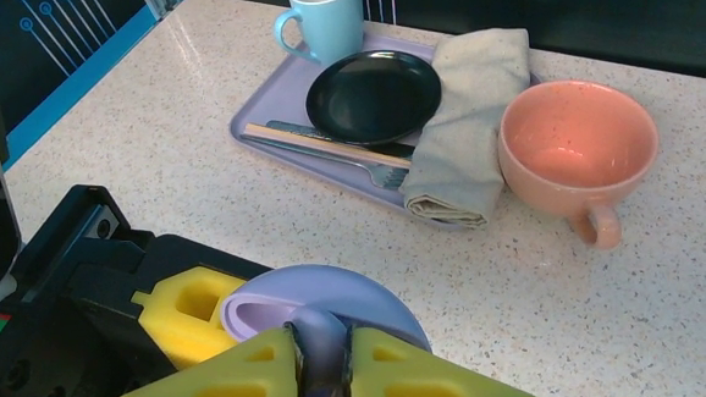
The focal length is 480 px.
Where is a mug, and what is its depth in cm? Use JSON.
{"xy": [326, 9], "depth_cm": 52.1}
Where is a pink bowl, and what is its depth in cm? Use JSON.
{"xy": [578, 142], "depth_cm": 43.8}
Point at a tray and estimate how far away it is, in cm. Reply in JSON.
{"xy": [252, 116], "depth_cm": 57.8}
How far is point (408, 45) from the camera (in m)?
0.594
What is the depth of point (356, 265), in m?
0.439
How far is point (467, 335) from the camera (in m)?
0.382
